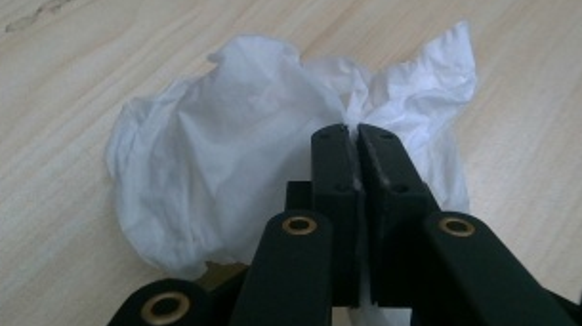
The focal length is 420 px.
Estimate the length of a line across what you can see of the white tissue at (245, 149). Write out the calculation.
Physical size ~ 11.4 cm
Opposite edges: (115, 182), (473, 93)
Apparent size = sqrt((473 - 115)**2 + (182 - 93)**2) = 369 px
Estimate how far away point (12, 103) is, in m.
0.124
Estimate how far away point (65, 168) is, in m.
0.119
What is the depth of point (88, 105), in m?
0.127
